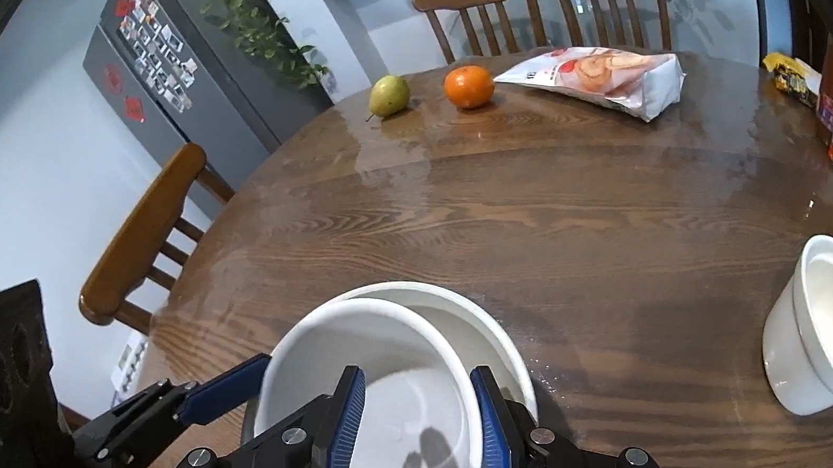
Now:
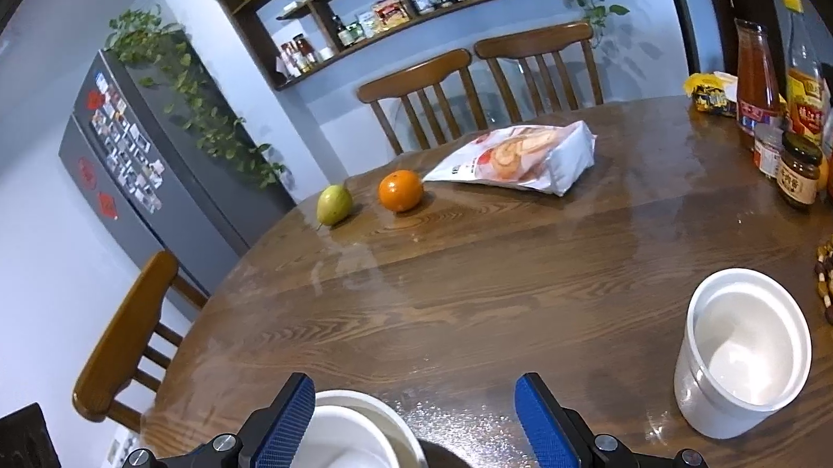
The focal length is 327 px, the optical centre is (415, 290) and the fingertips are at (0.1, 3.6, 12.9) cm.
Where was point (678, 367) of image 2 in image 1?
[768, 325]
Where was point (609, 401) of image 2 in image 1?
[694, 344]
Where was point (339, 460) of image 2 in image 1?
[383, 371]
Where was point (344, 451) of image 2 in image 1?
[390, 360]
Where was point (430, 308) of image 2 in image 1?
[503, 207]
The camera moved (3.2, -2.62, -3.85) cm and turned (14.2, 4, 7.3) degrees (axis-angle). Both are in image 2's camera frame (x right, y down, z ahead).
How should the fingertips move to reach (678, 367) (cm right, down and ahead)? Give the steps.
Match in image 1: (768, 325)
Lens distortion: too large to triangulate
Depth by eye ≈ 13.9 cm
Right of the camera ≈ 15.1 cm
Down from the camera ≈ 4.4 cm
Offset = (right, down, depth) - fingertips = (15.1, 4.4, 13.9) - (0.1, 3.6, 12.9) = (15.0, 0.8, 1.0) cm
Between the fingers? no
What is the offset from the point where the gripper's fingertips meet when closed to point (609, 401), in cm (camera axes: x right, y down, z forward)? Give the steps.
Match in image 1: (694, 344)
Lens distortion: too large to triangulate
Depth by eye ≈ 16.9 cm
Right of the camera ≈ 12.1 cm
Down from the camera ≈ 6.9 cm
Offset = (right, down, depth) - fingertips = (12.1, 6.9, 16.9) - (0.1, 3.6, 12.9) = (12.0, 3.3, 4.0) cm
Between the fingers? no
